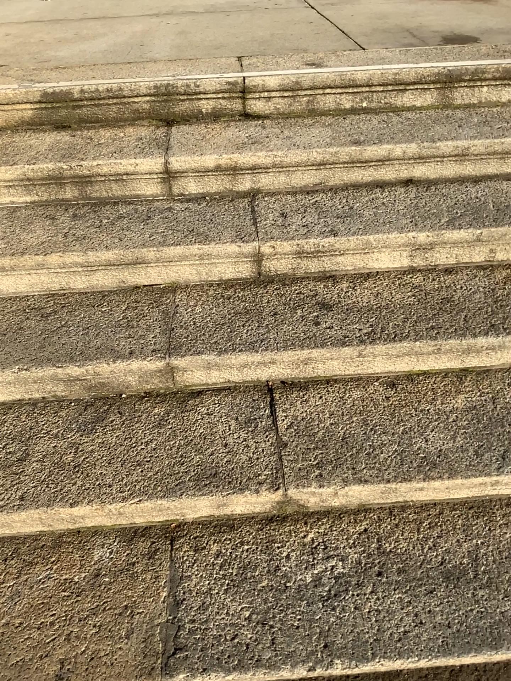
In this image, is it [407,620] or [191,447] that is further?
[191,447]

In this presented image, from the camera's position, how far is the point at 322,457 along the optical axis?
1.30 metres

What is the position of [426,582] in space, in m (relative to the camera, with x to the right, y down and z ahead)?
(0.36, 0.52, 1.18)

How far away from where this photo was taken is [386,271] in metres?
1.65

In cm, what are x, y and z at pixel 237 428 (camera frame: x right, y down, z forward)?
(-4, 23, 138)

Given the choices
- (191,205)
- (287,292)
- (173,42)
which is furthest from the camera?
(173,42)

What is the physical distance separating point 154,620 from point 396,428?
2.25 feet

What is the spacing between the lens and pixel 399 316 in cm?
149

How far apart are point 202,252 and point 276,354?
0.39 metres

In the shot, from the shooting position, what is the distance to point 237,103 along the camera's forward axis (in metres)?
1.92

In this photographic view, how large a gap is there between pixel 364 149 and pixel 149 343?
92 cm

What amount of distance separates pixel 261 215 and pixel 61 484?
3.07 feet

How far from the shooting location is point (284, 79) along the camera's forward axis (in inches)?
74.1

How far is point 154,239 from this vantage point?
162cm

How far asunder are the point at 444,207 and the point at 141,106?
106 cm

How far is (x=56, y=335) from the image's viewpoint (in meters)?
1.48

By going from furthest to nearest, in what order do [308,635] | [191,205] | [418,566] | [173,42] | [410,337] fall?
[173,42] → [191,205] → [410,337] → [418,566] → [308,635]

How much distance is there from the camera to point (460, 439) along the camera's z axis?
1324 mm

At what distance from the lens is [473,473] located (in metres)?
1.24

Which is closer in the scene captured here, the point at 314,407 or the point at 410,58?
the point at 314,407

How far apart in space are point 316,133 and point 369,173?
0.85 ft

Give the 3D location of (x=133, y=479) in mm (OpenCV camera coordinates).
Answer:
(-269, 324, 1252)

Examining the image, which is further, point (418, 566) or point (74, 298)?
point (74, 298)
